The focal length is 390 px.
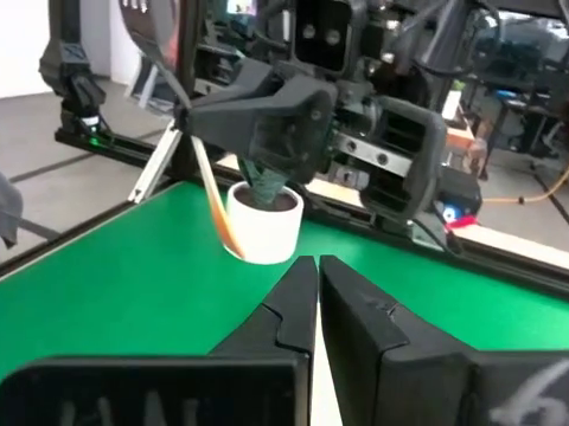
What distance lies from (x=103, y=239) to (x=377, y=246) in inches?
15.16

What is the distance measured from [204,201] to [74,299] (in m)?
0.282

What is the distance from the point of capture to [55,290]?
397 millimetres

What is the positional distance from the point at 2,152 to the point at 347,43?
3171 millimetres

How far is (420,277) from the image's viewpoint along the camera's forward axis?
528 millimetres

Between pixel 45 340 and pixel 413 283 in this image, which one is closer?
pixel 45 340

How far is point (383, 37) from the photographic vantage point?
0.244m

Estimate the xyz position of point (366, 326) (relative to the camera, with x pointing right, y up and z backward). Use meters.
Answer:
(0.014, -0.020, -0.067)

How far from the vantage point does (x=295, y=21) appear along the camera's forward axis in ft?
0.793

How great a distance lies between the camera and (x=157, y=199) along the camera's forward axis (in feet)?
2.033

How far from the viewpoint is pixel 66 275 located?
0.421 metres

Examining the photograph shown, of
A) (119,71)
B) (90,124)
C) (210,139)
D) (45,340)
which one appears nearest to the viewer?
(210,139)

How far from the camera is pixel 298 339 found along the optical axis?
0.062 m

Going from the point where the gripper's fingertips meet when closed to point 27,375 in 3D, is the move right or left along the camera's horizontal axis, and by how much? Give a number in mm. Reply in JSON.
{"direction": "left", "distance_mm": 34}

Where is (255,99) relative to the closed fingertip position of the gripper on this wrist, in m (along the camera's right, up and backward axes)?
(-0.027, 0.078, -0.097)

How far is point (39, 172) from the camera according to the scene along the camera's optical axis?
8.298ft

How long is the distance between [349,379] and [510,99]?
364.5 centimetres

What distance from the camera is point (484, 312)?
476mm

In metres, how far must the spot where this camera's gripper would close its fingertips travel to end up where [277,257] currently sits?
0.397

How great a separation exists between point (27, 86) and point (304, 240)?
161.39 inches

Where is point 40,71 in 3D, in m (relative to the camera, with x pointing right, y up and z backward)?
(-0.425, 0.247, -0.669)

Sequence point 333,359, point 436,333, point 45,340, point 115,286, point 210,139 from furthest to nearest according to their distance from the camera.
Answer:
point 115,286
point 45,340
point 210,139
point 333,359
point 436,333

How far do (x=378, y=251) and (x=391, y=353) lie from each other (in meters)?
0.532

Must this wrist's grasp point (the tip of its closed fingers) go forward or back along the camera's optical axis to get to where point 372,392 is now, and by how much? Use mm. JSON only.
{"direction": "back", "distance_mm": 46}

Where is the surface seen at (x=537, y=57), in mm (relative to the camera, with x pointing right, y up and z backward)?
(2271, 1397, -3395)

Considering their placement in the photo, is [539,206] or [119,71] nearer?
[539,206]

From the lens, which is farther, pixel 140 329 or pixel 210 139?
pixel 140 329
